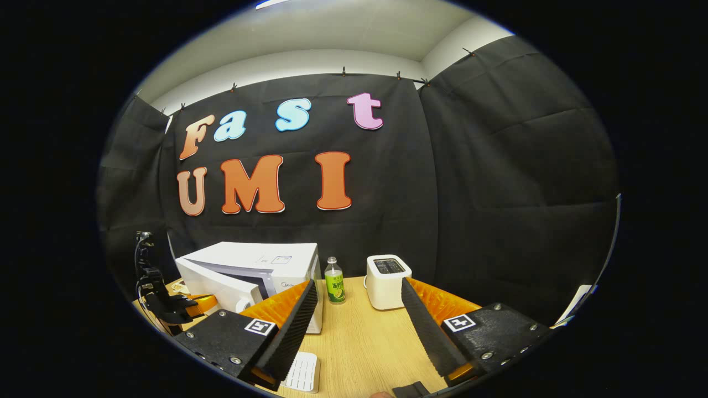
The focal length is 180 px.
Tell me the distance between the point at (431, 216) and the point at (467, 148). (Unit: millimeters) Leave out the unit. 450
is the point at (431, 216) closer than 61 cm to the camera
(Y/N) N
